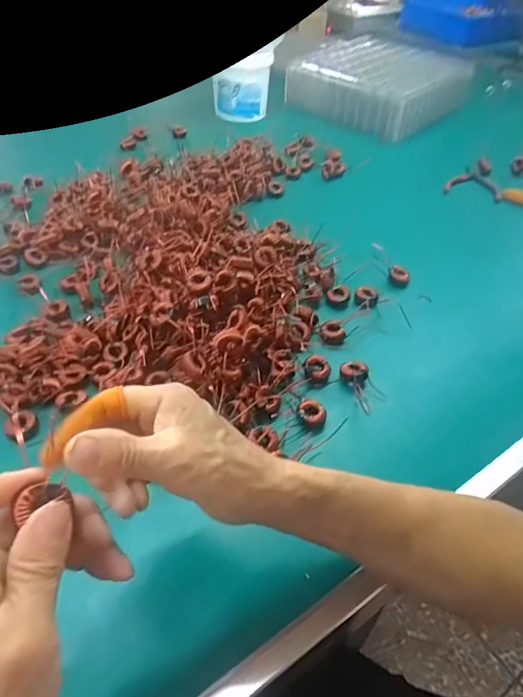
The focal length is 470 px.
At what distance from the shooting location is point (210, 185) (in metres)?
0.690

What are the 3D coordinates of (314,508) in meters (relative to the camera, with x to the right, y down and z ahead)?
(0.033, 0.098, 0.285)

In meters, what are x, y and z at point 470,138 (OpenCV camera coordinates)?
(0.363, -0.364, 0.809)

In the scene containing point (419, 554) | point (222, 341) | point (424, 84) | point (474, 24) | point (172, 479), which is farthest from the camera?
point (474, 24)

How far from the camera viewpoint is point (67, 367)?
1.509 ft

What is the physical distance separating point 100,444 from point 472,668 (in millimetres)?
996

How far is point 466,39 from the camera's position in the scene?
1.280 metres

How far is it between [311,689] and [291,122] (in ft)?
3.035

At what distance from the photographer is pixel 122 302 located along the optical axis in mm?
516

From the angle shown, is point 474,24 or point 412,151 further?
point 474,24

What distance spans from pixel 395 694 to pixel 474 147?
783 millimetres

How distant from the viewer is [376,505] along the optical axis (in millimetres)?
294

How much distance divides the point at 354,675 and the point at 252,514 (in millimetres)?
230

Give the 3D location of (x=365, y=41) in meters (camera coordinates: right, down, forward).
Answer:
(0.230, -0.679, 1.033)

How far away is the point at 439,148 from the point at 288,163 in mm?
288

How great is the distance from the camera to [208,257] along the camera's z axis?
537 mm

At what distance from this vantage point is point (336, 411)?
0.445 m

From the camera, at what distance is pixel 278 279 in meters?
0.522

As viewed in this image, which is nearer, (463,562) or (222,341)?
(463,562)

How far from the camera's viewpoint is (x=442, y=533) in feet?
0.990

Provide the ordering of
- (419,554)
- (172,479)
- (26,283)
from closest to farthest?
(172,479), (419,554), (26,283)

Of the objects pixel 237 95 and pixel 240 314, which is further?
pixel 237 95

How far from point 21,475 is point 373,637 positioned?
0.924 meters
